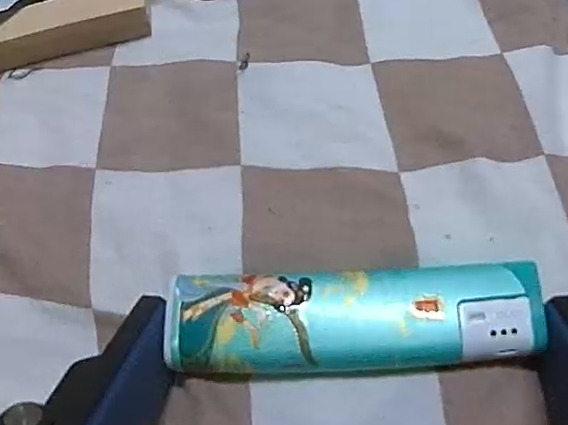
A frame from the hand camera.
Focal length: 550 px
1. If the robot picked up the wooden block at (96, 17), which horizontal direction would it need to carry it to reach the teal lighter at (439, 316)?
Right
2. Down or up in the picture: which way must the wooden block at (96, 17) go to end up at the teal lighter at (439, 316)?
Down
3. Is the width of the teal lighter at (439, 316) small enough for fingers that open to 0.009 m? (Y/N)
N
